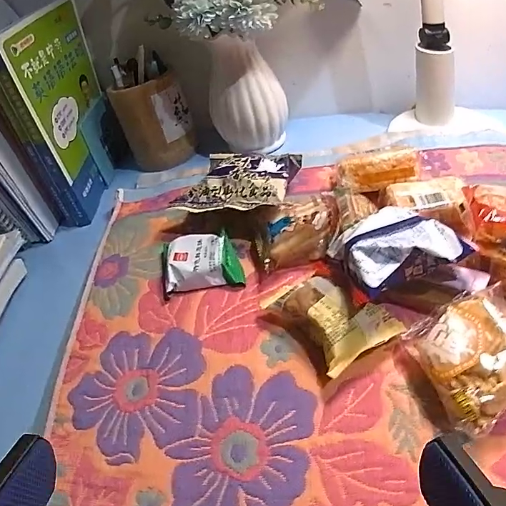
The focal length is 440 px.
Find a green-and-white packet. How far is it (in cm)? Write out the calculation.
Pixel: (201, 263)
Opposite edges: (163, 267), (239, 257)
Span in the image = √((239 - 163)² + (267 - 257)²) = 77 px
Physical span ≈ 6.6 cm
Distance = focal length · physical span / span in the image = 440 · 6.6 / 77 = 37.7 cm
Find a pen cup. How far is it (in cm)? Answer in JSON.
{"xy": [151, 120], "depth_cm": 49.9}
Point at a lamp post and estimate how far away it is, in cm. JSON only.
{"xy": [433, 73], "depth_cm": 40.5}
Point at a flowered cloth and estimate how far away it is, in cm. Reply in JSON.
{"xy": [229, 438], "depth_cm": 28.2}
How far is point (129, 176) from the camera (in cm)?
56.7
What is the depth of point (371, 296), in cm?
27.3
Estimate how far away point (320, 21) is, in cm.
45.0
